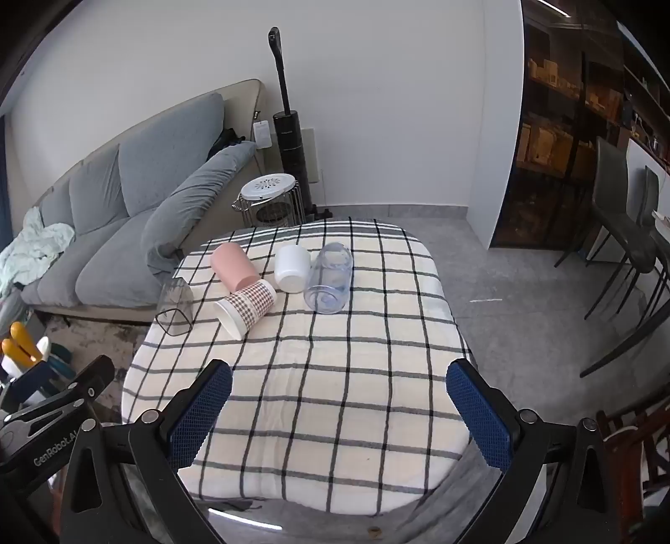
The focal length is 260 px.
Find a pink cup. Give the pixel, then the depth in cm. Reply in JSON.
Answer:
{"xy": [235, 265], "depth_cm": 44.2}

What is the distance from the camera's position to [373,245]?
544 mm

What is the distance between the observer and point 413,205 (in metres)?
1.469

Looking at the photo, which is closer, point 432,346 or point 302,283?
point 432,346

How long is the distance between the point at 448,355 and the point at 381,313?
13.0 centimetres

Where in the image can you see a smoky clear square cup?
(175, 309)

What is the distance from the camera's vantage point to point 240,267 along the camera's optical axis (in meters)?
0.442

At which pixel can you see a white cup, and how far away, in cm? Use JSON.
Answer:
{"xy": [292, 268], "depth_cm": 42.8}

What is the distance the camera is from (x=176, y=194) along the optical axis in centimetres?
60.2

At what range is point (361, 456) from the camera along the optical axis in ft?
0.861

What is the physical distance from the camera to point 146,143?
90.9 cm

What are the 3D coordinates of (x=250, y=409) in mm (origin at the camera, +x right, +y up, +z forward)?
(-119, -169, 316)

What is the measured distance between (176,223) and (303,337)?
0.453 metres

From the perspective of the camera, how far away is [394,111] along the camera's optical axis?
1.074 meters

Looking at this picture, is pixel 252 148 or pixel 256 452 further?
pixel 252 148

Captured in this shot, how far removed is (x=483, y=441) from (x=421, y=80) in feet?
4.774

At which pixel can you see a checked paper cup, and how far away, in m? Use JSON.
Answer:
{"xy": [247, 307], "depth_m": 0.381}

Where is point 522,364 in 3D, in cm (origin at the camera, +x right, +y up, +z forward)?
(73.7, -30.1, 78.2)

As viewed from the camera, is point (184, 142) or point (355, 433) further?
point (184, 142)

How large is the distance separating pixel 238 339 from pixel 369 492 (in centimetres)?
30.6

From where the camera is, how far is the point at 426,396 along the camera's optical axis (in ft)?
1.018

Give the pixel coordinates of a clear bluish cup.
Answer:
(330, 282)
